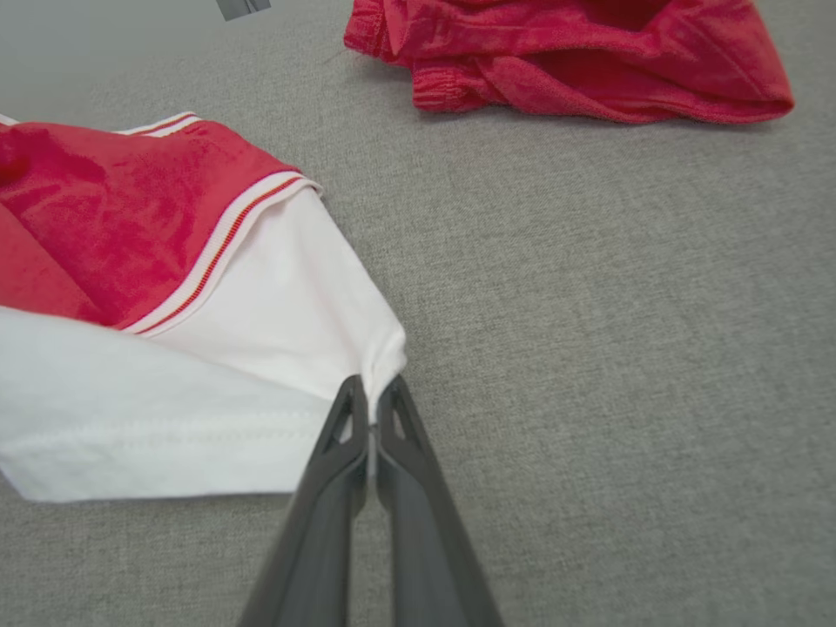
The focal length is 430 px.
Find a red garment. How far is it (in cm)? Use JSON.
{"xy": [633, 62], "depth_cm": 14.6}
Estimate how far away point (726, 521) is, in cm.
10.2
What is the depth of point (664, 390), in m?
0.118
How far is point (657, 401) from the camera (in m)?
0.117
